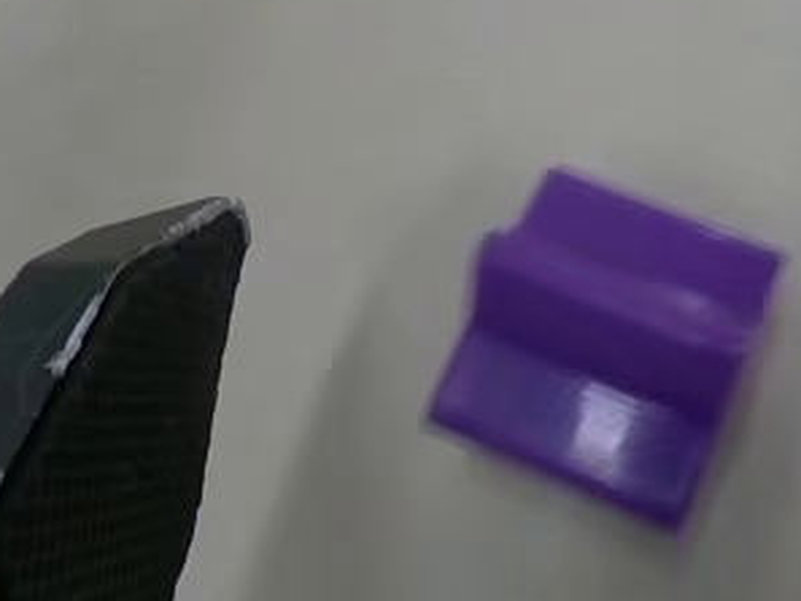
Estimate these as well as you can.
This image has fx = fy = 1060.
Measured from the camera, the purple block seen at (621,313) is 11.1 cm away.
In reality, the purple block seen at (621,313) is 3.0 cm wide.
